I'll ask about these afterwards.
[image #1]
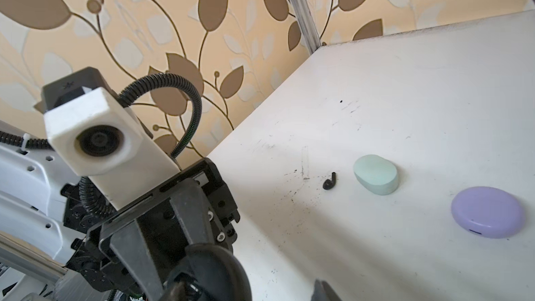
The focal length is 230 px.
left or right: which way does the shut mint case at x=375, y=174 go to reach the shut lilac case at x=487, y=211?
right
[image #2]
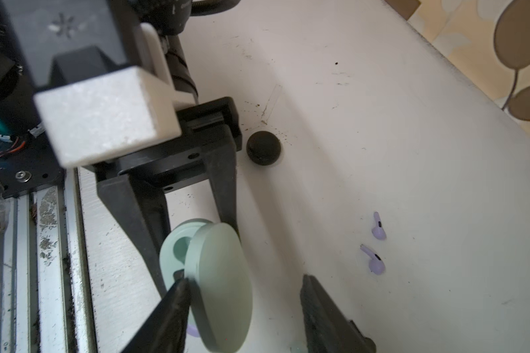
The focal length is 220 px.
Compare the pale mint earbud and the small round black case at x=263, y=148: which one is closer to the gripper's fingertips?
pale mint earbud
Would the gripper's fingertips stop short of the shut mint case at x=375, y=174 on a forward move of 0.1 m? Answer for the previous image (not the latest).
Yep.
